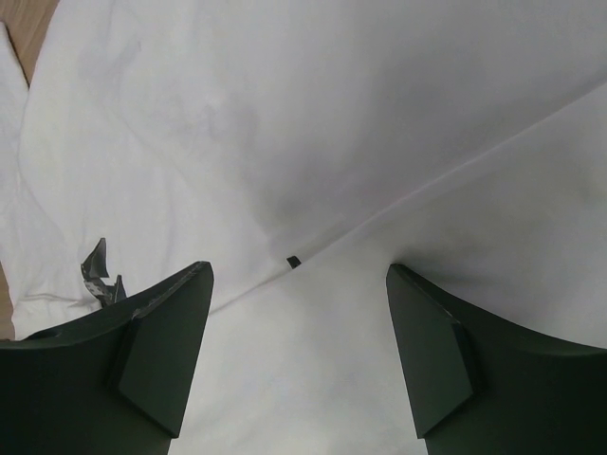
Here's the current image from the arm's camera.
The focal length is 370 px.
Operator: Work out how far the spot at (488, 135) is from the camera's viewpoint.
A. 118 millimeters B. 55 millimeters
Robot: A. 118 millimeters
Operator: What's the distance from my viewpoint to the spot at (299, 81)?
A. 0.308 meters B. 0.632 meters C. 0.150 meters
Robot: C. 0.150 meters
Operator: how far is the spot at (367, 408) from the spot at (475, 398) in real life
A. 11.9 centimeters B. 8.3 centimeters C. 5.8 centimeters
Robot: A. 11.9 centimeters
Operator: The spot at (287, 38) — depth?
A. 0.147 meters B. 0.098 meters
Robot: A. 0.147 meters
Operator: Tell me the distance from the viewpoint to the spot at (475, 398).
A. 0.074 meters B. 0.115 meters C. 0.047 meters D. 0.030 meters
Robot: A. 0.074 meters
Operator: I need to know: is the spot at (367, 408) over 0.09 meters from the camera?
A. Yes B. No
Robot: A. Yes
